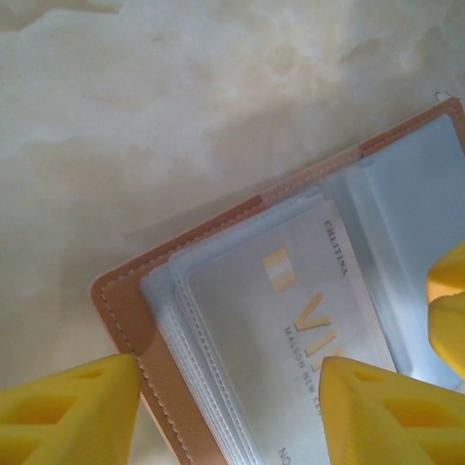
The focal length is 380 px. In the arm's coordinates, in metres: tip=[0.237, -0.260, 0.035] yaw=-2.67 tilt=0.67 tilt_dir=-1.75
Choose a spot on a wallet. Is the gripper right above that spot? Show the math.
Wallet: at (306, 273)
Where the gripper would land: (211, 363)
Gap right in the picture ≈ 0.031 m
Gap up in the picture ≈ 0.025 m
Picture right, in the arm's axes = (cos(yaw), sin(yaw)) = (cos(-2.67), sin(-2.67)) = (-0.891, -0.454)
Picture up, in the arm's axes = (-sin(yaw), cos(yaw)) = (0.454, -0.891)
Move = gap right × picture right + gap up × picture up = 0.031 × (-0.891, -0.454) + 0.025 × (0.454, -0.891) = (-0.016, -0.036) m
New position = tip + move = (0.237, -0.260) + (-0.016, -0.036) = (0.221, -0.296) m
Distance to move = √((-0.016)² + (-0.036)²) = 0.039 m
Lined up (within 0.02 m)? 0.039 ≥ 0.02, so no
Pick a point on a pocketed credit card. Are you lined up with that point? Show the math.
Pocketed credit card: at (283, 300)
Where the gripper would land: (211, 363)
Gap right in the picture ≈ 0.022 m
Gap up in the picture ≈ 0.017 m
Picture right, in the arm's axes = (cos(yaw), sin(yaw)) = (cos(-2.67), sin(-2.67)) = (-0.891, -0.454)
Picture up, in the arm's axes = (-sin(yaw), cos(yaw)) = (0.454, -0.891)
Move = gap right × picture right + gap up × picture up = 0.022 × (-0.891, -0.454) + 0.017 × (0.454, -0.891) = (-0.012, -0.025) m
New position = tip + move = (0.237, -0.260) + (-0.012, -0.025) = (0.225, -0.285) m
Distance to move = √((-0.012)² + (-0.025)²) = 0.028 m
Lined up (within 0.02 m)? 0.028 ≥ 0.02, so no
